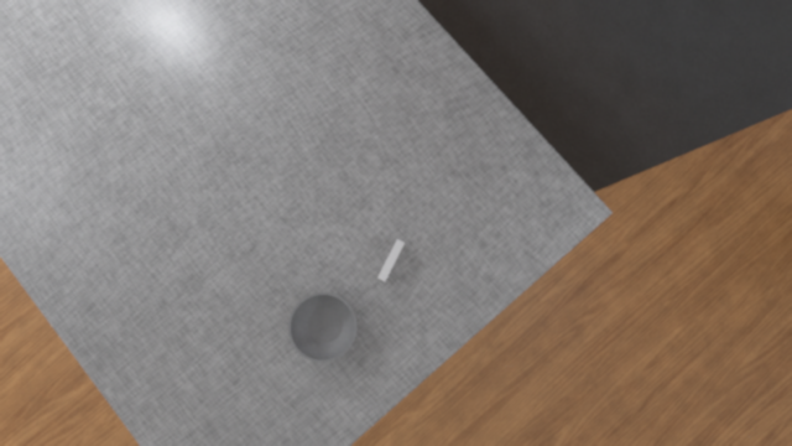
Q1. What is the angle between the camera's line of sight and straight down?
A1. 7 deg

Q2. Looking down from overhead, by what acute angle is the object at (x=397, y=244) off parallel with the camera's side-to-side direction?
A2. 63 deg

